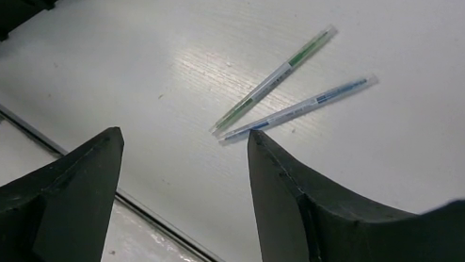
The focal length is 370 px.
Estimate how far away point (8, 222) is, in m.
0.063
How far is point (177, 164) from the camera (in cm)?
37.9
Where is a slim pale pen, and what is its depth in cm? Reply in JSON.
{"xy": [346, 90], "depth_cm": 32.6}
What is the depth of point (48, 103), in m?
0.466
